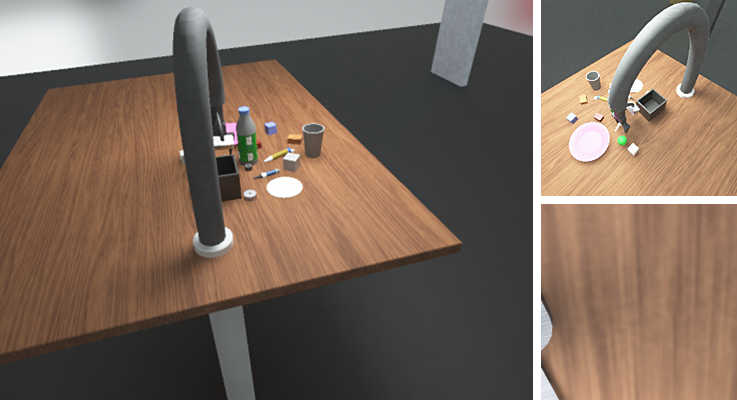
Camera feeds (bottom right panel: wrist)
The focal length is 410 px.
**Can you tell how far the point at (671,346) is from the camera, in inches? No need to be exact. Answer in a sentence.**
The range from the camera to the point at (671,346) is 4 in.

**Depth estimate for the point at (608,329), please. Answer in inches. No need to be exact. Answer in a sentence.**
Seen from the camera, the point at (608,329) lies at a depth of 4 in.

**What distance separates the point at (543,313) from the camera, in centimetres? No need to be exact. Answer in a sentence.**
The point at (543,313) is at a depth of 9 cm.

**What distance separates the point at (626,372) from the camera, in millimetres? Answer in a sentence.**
The depth of the point at (626,372) is 110 mm.

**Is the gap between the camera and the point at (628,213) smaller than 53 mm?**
no

